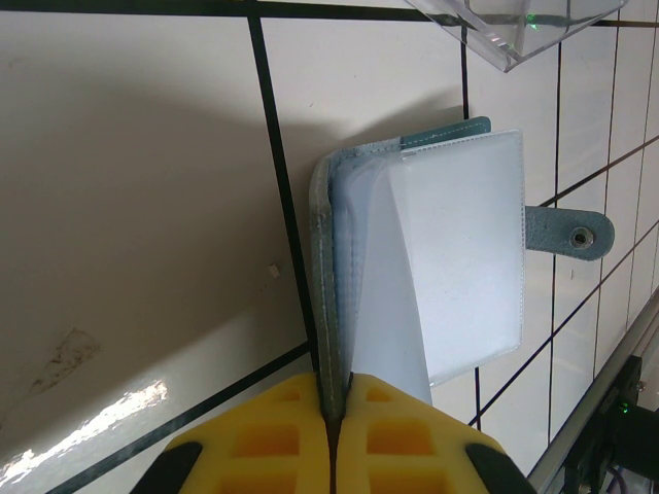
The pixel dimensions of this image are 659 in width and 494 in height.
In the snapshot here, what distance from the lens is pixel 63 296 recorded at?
0.087 metres

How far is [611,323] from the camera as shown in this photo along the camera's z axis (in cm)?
38.7

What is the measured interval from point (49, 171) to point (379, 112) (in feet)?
0.328

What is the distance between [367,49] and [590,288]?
298 millimetres

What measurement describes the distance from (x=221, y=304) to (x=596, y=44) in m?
0.293

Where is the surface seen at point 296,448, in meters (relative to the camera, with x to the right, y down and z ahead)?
(-0.005, 0.031, 0.063)

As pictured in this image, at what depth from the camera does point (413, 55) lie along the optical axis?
148 millimetres

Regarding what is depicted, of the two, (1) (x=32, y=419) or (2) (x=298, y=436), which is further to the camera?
(1) (x=32, y=419)

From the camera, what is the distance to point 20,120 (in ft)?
0.254

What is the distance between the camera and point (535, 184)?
23.2 centimetres

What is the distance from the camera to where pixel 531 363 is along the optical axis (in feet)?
0.880

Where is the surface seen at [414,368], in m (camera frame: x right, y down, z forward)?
(0.031, 0.043, 0.145)

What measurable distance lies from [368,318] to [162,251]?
0.205ft

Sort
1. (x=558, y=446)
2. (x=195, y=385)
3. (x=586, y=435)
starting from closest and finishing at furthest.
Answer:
(x=195, y=385) → (x=558, y=446) → (x=586, y=435)

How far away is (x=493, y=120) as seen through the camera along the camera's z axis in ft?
0.627

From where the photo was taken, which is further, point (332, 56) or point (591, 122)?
point (591, 122)

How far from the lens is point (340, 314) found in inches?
3.64
